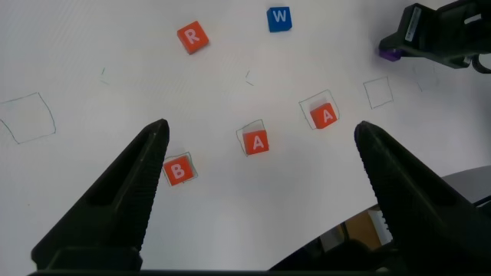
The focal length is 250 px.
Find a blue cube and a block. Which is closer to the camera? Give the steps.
Blue cube: at (278, 12), depth: about 34.4 cm
Block: at (192, 34), depth: about 31.3 cm
Depths: 31.3 < 34.4
Closer to the camera: block
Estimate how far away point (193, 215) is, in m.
0.33
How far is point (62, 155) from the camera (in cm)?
29.1
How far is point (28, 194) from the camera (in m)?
0.28
